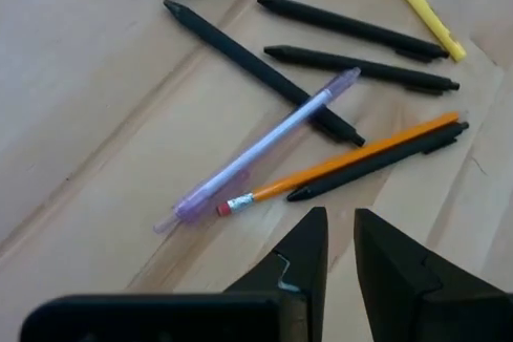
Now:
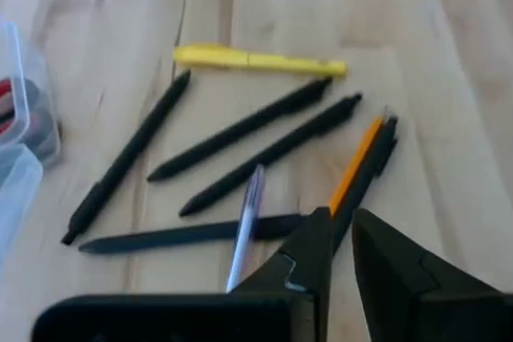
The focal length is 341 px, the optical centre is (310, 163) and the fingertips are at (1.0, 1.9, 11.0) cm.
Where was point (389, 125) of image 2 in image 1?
[459, 126]
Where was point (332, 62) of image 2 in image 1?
[457, 43]
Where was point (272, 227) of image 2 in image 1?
[330, 121]
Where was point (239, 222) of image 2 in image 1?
[310, 97]
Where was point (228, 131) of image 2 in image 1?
[348, 21]
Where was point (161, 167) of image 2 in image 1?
out of view
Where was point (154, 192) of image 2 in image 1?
[255, 14]
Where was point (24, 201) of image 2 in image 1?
out of view
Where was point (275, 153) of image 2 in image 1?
[369, 71]
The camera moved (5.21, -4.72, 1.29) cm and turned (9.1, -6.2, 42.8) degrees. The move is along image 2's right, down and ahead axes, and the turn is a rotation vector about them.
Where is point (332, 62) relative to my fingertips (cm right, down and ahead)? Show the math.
Match in image 1: (457, 43)
Lens distortion: small
Without the rotation = (457, 43) rotated by (-9.1, 6.2, -42.8) degrees = (388, 16)
Disparity in x = 388 - 332 = 56 px
Pixels from centre = 388 - 310 = 78 px
Depth = (focal length × move right - pixels from centre × move ahead) / disparity = (341 × 5.21 - 78 × 1.29) / 56 = (1776.61 - 100.62) / 56 = 1675.99 / 56 = 29.9 cm
Right of the camera = (x - centre x) × depth / focal length = (332 - 310) × 29.9 / 341 = 1.9 cm
Down from the camera = (y - centre y) × depth / focal length = (62 - 163) × 29.9 / 341 = -8.9 cm
Offset = (right, down, depth) - fingertips = (1.9, -8.9, 29.9) - (1.0, 1.9, 11.0) = (0.9, -10.8, 18.9) cm
Is that point where the fingertips would close? no
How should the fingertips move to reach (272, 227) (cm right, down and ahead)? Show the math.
Match in image 1: (330, 121)
Lens distortion: small
Without the rotation = (330, 121) rotated by (-9.1, 6.2, -42.8) degrees = (349, 155)
Disparity in x = 349 - 272 = 77 px
Pixels from centre = 349 - 310 = 39 px
Depth = (focal length × move right - pixels from centre × move ahead) / disparity = (341 × 5.21 - 39 × 1.29) / 77 = (1776.61 - 50.31) / 77 = 1726.3 / 77 = 22.4 cm
Right of the camera = (x - centre x) × depth / focal length = (272 - 310) × 22.4 / 341 = -2.5 cm
Down from the camera = (y - centre y) × depth / focal length = (227 - 163) × 22.4 / 341 = 4.2 cm
Offset = (right, down, depth) - fingertips = (-2.5, 4.2, 22.4) - (1.0, 1.9, 11.0) = (-3.5, 2.3, 11.4) cm
Is that point where the fingertips would close? no
